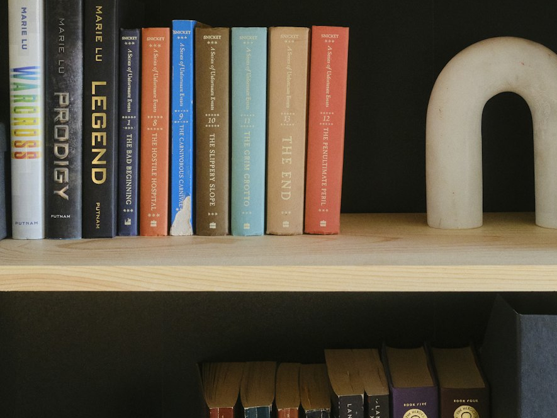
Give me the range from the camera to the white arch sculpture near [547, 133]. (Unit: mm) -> Estimated at 1010mm.
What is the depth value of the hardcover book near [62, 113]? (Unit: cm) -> 97.4cm, roughly.
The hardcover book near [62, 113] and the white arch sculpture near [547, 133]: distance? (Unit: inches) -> Straight line: 17.3in.
